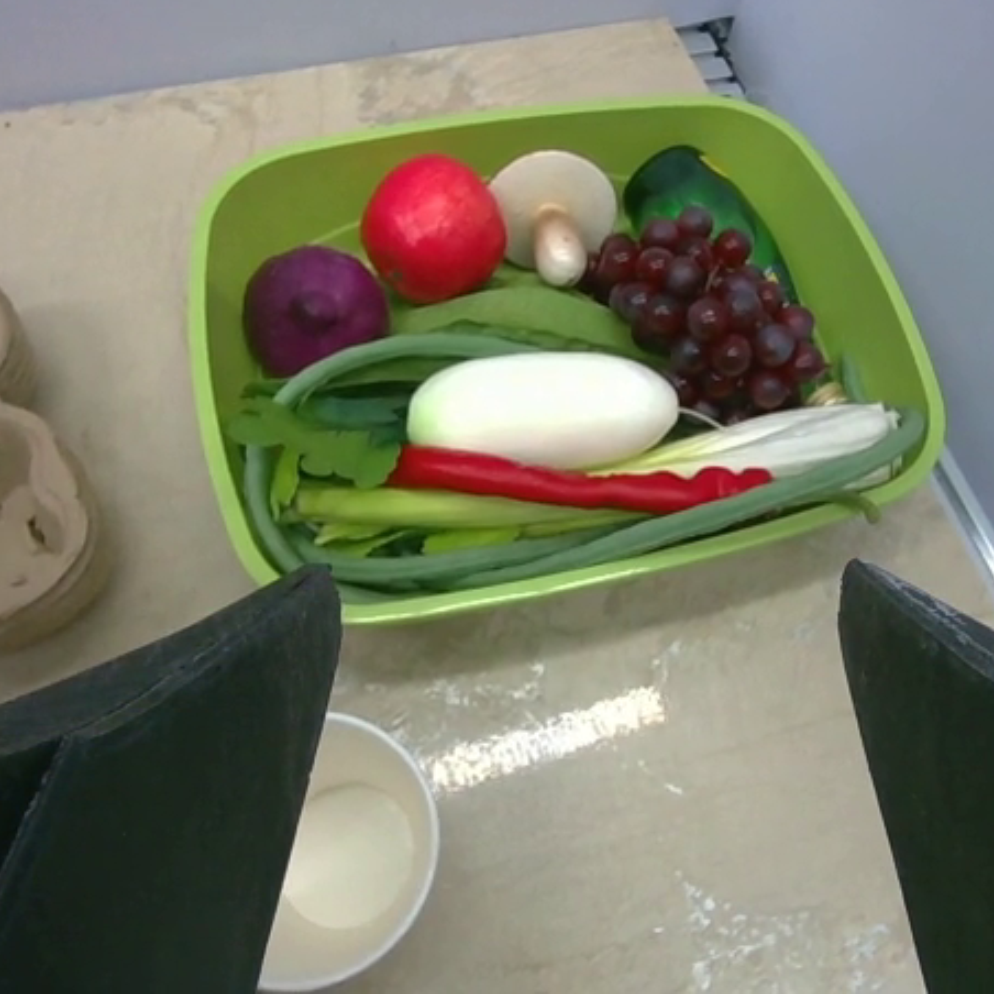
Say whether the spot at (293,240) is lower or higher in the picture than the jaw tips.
higher
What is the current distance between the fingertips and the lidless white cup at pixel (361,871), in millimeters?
297 millimeters
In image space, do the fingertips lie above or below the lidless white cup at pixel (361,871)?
above
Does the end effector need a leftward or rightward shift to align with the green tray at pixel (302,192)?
left
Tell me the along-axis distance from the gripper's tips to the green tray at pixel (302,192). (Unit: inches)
13.6 inches
